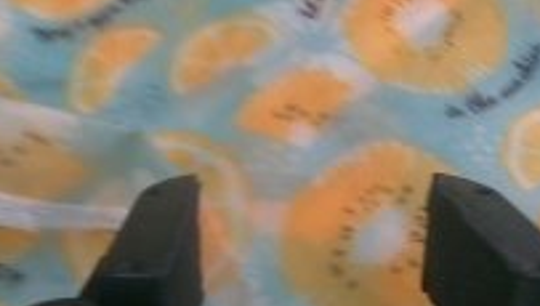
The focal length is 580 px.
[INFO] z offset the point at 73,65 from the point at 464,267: 8.6cm
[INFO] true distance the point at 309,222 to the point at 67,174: 6.6cm
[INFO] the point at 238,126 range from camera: 15.3cm
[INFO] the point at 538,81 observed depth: 14.8cm
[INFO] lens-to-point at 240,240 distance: 13.8cm
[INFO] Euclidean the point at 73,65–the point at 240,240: 7.7cm
